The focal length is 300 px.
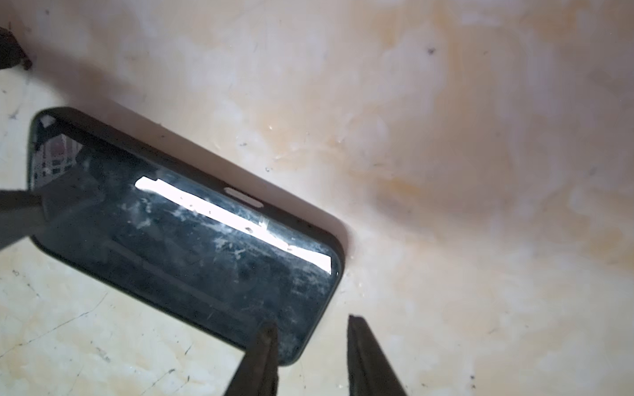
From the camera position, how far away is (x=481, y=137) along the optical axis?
0.11 m

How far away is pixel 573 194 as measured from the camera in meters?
0.11

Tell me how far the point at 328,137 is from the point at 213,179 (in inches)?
2.16

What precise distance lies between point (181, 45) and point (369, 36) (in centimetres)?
7.5

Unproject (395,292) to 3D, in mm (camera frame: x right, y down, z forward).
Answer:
(36, 40, 141)

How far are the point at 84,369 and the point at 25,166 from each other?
12.8 centimetres

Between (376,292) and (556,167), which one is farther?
(376,292)

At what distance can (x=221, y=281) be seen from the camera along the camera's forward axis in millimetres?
142

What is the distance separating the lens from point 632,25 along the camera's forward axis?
9.2 cm

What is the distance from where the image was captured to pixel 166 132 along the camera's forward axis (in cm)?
13.0

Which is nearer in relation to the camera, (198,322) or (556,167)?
(556,167)

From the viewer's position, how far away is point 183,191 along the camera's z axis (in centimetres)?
12.9

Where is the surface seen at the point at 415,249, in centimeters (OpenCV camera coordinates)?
(4.3, 2.0, 13.1)

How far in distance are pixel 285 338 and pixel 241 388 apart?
83 millimetres

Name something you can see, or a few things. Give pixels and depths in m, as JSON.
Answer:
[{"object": "phone", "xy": [184, 237], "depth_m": 0.137}]

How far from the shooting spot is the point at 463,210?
0.12 meters

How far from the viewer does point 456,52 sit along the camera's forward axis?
102 mm
